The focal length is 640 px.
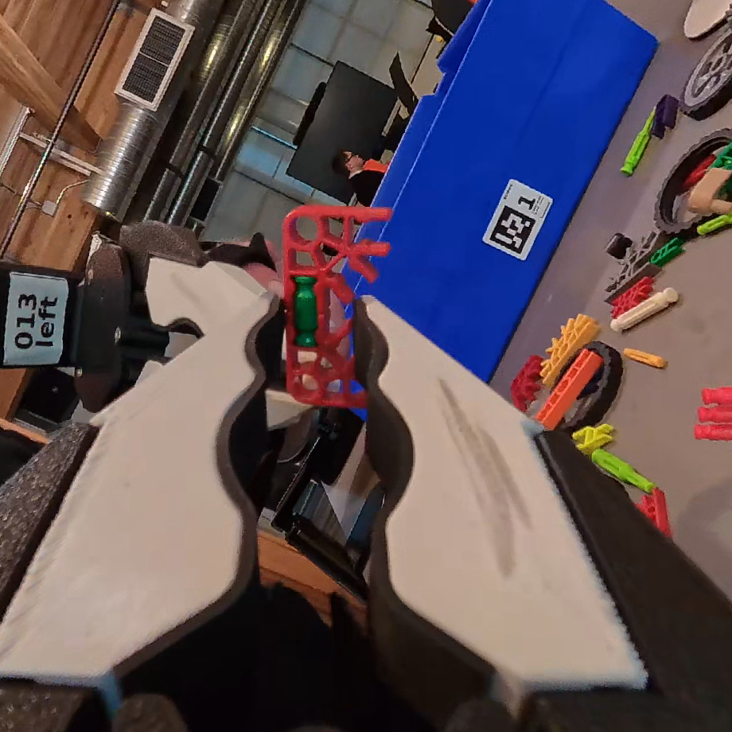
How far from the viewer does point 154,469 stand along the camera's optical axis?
85mm

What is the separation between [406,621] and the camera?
7.0 centimetres

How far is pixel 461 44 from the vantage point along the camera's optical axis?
527 mm

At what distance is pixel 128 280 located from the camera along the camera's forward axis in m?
0.25

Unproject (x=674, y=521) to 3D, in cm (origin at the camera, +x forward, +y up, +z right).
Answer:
(20.8, -4.9, 9.5)

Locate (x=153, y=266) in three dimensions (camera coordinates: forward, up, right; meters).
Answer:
(0.241, 0.038, -0.083)

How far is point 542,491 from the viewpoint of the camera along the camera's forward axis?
0.284ft

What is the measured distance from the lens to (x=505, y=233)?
1.296 feet

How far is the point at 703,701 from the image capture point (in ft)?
0.21

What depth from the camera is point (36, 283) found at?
0.27 meters

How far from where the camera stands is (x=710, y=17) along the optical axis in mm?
336

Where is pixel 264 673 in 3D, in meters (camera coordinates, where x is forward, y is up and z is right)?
(0.315, -0.153, -0.052)
